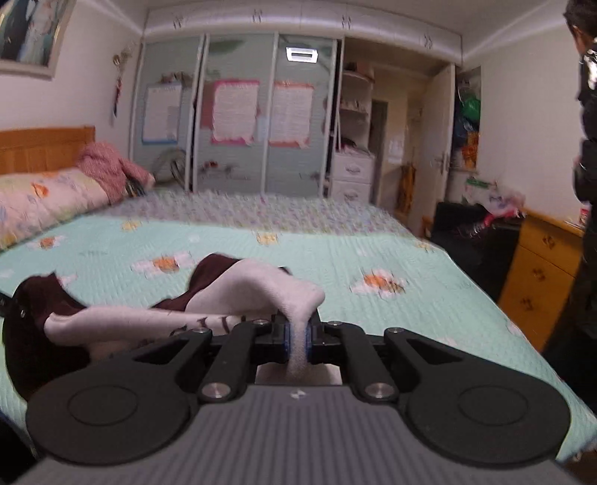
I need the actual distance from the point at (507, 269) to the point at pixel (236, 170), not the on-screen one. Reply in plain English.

Looks like 226 centimetres.

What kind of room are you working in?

I'm working in a bedroom.

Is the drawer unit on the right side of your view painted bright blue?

No, it's a yellowish-orange wood color.

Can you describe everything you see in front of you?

I see a bedroom with a large bed covered by a pale green, patterned spread, and a brown and whitish garment lies on it by my gripper. Behind the bed are sliding closet doors with sheets of paper on them, next to an open doorway. A wooden drawer unit stands on the right, and someone in dark clothing is partly visible at the edge.

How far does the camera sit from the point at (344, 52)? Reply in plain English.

I'd say 227 centimetres.

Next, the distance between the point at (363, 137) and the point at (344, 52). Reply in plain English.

~95 centimetres

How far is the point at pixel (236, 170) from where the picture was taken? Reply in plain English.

Close to 246 centimetres.

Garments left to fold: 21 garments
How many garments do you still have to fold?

21 garments

